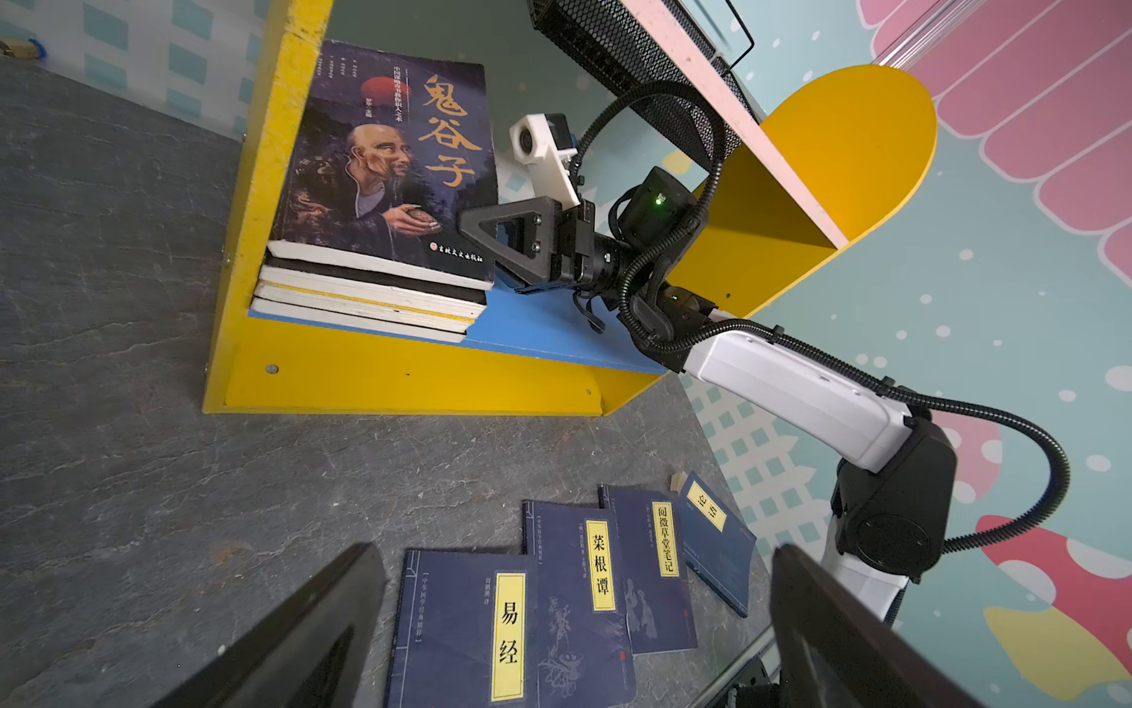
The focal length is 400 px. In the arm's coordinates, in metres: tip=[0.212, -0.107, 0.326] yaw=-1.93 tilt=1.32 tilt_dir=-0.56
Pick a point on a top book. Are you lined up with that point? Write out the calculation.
Top book: at (395, 153)
Spot straight below the gripper: (277, 702)
Gap right in the image ~ -0.094 m (as if seen from straight overhead; perspective puts the point's pixel right of the landing spot)
Gap up in the image ~ 0.274 m
Image right, in the arm's axes = (cos(yaw), sin(yaw)) = (cos(-1.93), sin(-1.93)) = (-0.352, -0.936)
Image up, in the arm's axes = (-sin(yaw), cos(yaw)) = (0.936, -0.352)
Move = gap right * image right + gap up * image up = -0.094 * (-0.352, -0.936) + 0.274 * (0.936, -0.352) = (0.290, -0.008) m
Goal = tip + move = (0.212, -0.107) + (0.290, -0.008) = (0.502, -0.115) m
Length of the move = sqrt(0.290**2 + (-0.008)**2) = 0.290 m
Lined up (within 0.02 m)? 0.290 >= 0.02, so no
